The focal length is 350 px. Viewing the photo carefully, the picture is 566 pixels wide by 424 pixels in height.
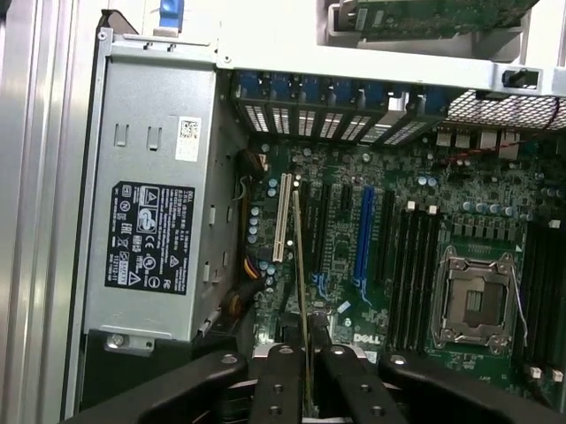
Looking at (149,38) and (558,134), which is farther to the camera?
(558,134)

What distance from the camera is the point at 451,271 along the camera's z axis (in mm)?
341

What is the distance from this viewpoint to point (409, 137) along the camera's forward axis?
30.1cm

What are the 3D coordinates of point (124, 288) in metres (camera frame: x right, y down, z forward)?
(-0.095, 0.044, 0.209)

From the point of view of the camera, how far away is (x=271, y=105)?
0.819 ft

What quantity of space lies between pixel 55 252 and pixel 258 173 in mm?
249

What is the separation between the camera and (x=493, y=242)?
13.49 inches

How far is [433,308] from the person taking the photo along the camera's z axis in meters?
0.344

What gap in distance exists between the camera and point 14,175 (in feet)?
1.221

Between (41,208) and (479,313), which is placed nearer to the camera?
(479,313)

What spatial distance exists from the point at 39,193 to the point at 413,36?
0.419 metres

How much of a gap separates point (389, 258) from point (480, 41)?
23.2 centimetres

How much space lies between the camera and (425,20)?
30.7 cm

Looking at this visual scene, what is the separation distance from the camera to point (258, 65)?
0.651 feet

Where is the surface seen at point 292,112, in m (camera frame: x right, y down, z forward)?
(0.008, -0.078, 0.263)

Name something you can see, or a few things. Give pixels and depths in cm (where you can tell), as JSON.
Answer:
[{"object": "ram", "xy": [301, 265]}, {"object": "open processor socket", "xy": [473, 300], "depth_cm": 34.3}, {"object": "motherboard", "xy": [354, 177], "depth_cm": 34.8}, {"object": "power supply", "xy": [150, 238], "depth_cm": 20.8}]

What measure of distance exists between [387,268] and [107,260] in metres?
0.253

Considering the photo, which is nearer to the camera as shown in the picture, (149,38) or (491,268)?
(149,38)
